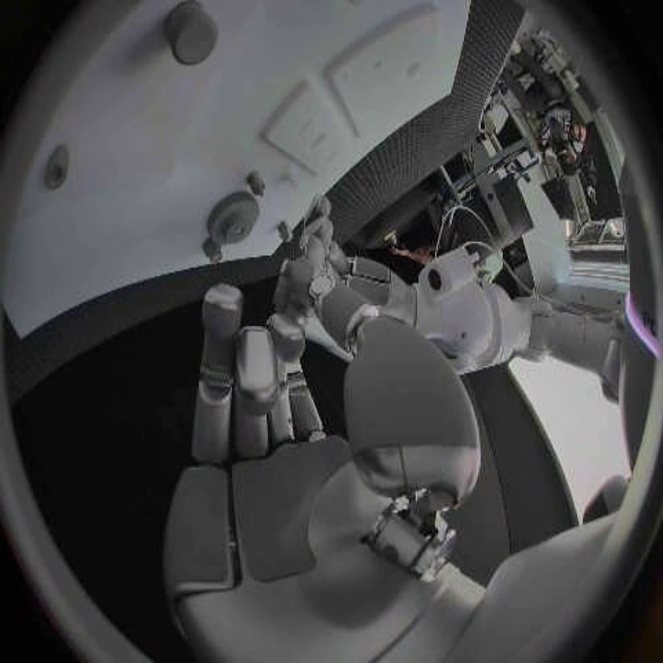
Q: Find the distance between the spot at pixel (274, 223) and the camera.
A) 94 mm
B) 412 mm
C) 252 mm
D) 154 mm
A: C)
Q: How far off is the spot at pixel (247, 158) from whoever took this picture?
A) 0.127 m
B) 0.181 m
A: A)
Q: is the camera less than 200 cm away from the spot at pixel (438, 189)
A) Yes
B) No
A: A)
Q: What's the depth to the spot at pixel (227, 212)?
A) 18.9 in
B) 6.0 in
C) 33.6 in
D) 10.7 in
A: B)
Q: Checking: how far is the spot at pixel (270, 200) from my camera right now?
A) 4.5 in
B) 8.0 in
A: B)
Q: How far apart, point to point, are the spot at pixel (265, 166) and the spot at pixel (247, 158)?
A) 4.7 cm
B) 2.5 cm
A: B)
